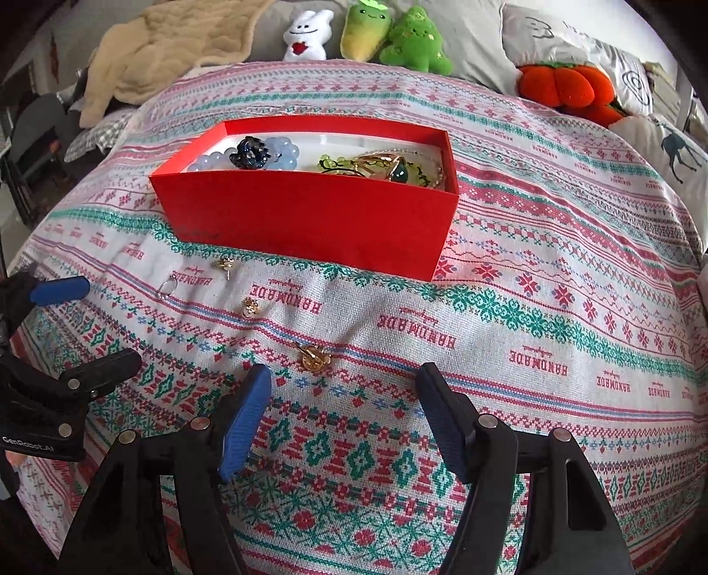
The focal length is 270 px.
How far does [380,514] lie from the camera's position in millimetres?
74

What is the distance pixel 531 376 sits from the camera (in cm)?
11.1

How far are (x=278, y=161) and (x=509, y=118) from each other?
33.1 centimetres

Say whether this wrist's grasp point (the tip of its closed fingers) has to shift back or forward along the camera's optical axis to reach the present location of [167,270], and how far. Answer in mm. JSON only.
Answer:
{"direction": "forward", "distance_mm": 27}

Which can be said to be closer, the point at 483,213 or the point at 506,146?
the point at 483,213

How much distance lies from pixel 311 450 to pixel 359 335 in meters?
0.058

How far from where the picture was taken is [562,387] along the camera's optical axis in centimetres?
10.6

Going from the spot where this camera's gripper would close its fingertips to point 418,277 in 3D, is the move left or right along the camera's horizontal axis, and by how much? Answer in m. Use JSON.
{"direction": "right", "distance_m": 0.038}

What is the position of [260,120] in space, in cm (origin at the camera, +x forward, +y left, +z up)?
(17.4, 6.8, 14.0)

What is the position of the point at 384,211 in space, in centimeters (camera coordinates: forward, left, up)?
(11.7, -1.7, 3.9)

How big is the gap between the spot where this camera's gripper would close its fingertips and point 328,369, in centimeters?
1.4

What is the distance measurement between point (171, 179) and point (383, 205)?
12.4 cm

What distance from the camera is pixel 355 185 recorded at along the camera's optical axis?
110 mm

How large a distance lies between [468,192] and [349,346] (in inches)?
6.59

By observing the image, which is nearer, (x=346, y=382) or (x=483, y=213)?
(x=346, y=382)

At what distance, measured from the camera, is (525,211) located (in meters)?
0.186

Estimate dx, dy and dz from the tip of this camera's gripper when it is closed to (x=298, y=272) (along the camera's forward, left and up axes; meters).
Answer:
(0.015, 0.027, 0.051)

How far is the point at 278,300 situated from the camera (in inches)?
5.47

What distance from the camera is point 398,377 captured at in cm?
11.7

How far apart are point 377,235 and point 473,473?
0.108 m

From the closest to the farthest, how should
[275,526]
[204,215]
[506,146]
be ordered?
1. [275,526]
2. [204,215]
3. [506,146]

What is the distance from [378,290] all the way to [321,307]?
3.0 cm

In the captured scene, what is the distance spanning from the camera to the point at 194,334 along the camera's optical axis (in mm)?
129

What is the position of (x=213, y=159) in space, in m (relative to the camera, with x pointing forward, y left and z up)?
(0.157, 0.093, 0.098)

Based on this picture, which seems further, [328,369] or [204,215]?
[204,215]

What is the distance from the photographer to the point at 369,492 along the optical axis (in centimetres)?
8.0

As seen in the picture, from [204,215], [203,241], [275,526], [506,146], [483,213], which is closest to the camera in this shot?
[275,526]
